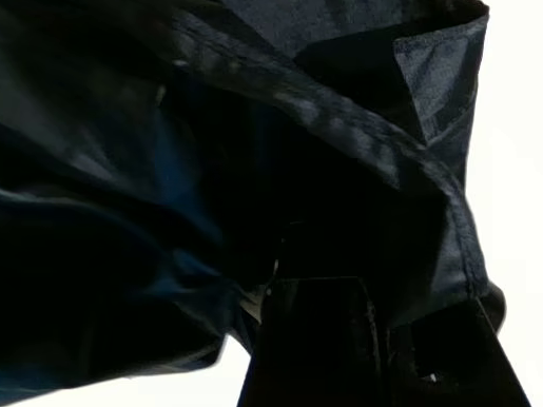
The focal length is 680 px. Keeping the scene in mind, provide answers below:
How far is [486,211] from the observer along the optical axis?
28.9 cm

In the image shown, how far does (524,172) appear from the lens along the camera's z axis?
0.285 meters

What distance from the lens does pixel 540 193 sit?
29.2cm

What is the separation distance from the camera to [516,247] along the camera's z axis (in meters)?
0.294

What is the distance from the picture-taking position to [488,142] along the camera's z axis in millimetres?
275

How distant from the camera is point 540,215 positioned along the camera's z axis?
0.970 ft
